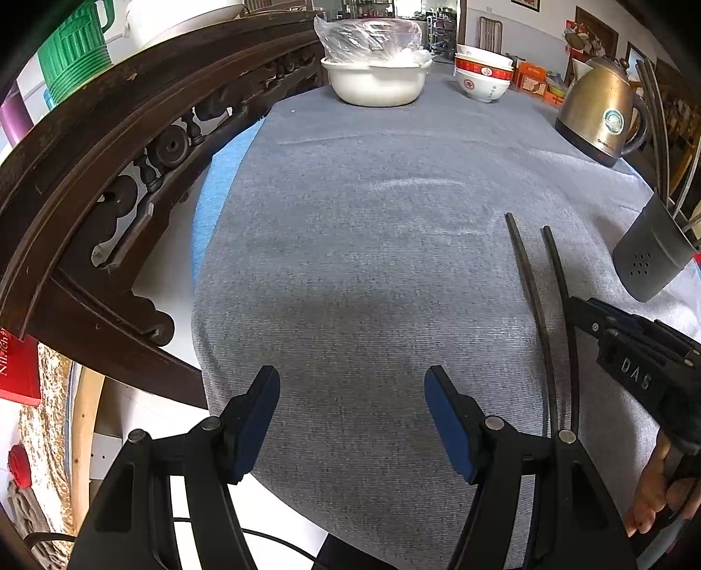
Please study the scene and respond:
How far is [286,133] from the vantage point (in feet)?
1.024

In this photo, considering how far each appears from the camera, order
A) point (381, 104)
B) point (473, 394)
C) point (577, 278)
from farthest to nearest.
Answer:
point (381, 104) > point (577, 278) > point (473, 394)

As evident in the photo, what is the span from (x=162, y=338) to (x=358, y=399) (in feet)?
0.973

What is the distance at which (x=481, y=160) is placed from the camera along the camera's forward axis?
26.0 centimetres

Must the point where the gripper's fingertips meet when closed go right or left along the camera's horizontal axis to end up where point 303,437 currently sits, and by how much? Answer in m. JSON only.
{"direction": "left", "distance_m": 0.026}

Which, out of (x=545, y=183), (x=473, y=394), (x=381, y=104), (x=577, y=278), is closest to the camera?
(x=473, y=394)

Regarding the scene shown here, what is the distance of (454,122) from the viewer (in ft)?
1.036

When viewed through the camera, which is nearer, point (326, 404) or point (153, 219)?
point (326, 404)

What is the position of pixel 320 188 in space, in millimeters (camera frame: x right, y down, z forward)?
(-29, -109, 244)

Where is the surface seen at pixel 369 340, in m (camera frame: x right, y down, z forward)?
(0.012, 0.024, 0.165)

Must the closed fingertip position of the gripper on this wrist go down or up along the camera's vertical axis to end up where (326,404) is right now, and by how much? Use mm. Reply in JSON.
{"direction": "down", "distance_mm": 24}

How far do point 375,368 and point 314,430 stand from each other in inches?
2.00

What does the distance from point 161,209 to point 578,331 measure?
444 millimetres

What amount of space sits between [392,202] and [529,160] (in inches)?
9.07

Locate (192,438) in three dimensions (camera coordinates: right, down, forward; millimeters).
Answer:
(-49, 42, 64)

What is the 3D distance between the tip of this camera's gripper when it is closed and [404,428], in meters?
0.047

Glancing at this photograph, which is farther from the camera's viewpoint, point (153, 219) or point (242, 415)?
point (153, 219)

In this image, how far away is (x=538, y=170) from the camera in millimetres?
254

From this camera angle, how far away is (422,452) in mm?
127

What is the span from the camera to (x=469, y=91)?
36.6cm

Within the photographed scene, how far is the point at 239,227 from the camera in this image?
0.734 ft

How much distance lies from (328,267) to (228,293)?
0.257 ft

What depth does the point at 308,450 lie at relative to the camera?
131 millimetres

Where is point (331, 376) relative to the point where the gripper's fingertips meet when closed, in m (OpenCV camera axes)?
(-0.011, 0.010, 0.023)

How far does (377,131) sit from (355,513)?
1.257 ft

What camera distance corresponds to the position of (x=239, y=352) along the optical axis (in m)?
0.163

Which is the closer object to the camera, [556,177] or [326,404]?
[326,404]
